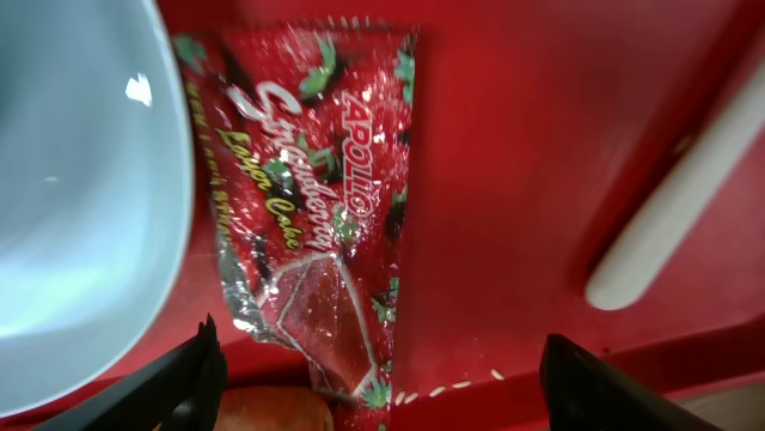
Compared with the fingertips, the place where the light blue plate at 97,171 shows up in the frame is higher.
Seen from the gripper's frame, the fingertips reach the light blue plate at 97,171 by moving 8.1 cm left, 3.6 cm up and 3.3 cm forward.
